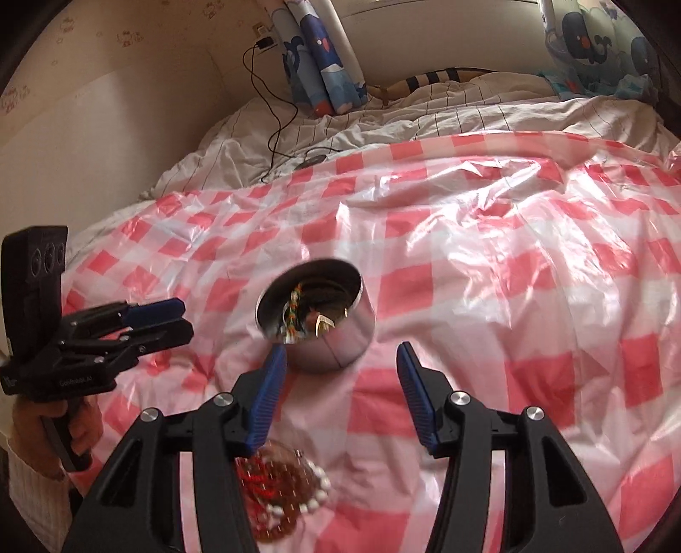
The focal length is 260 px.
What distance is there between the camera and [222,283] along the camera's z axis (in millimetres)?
331

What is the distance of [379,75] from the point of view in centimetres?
71.0

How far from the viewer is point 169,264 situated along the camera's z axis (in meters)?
0.41

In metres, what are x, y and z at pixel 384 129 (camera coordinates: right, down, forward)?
(0.109, -0.395, 0.571)

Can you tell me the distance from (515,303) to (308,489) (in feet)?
0.68

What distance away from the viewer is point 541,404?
0.12 m

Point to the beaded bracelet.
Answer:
(293, 315)

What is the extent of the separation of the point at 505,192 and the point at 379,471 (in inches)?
13.67

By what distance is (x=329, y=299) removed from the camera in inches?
10.13

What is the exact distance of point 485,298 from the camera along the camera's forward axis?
0.19 metres

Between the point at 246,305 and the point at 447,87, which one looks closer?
the point at 246,305

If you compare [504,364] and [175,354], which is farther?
[175,354]

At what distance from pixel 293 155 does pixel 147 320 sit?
63.1 cm

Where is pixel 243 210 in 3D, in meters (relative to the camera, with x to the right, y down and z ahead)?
(-0.214, -0.164, 0.525)

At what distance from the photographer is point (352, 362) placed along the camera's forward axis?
0.694 ft

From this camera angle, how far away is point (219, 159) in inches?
24.39

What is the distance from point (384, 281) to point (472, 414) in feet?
0.66

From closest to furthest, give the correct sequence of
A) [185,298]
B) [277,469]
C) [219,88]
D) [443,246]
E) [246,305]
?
[277,469]
[443,246]
[246,305]
[185,298]
[219,88]
